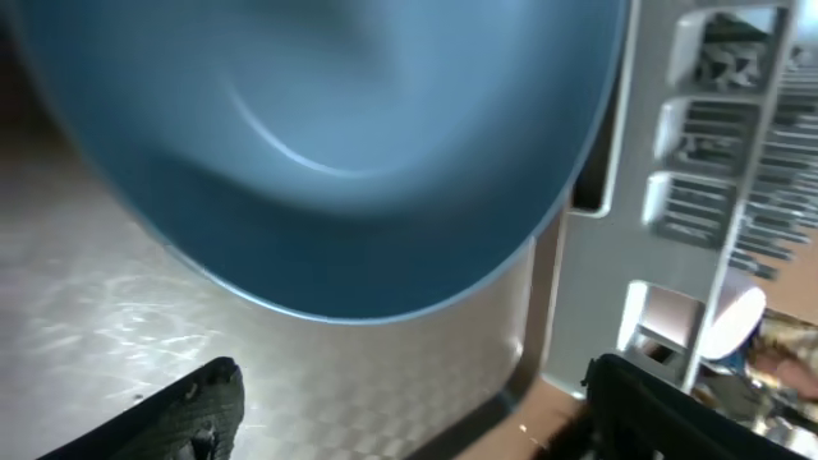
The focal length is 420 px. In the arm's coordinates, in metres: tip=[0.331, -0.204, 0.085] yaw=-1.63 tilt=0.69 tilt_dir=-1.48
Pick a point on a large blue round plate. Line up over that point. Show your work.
Large blue round plate: at (339, 141)
Spot straight below the gripper: (322, 303)
Offset right in the image ≈ 0.034 m
Offset up in the image ≈ 0.039 m
Image right, in the arm's axes = (cos(yaw), sin(yaw)) = (cos(-1.63), sin(-1.63)) = (-0.059, -0.998)
Image up, in the arm's axes = (-sin(yaw), cos(yaw)) = (0.998, -0.059)
Move = offset right × image right + offset up × image up = 0.034 × (-0.059, -0.998) + 0.039 × (0.998, -0.059) = (0.037, -0.036) m
New position = tip + move = (0.331, -0.204) + (0.037, -0.036) = (0.368, -0.240) m
Distance to move = √(0.037² + (-0.036)²) = 0.052 m
Lined up to begin with (within 0.02 m)? 0.052 ≥ 0.02, so no
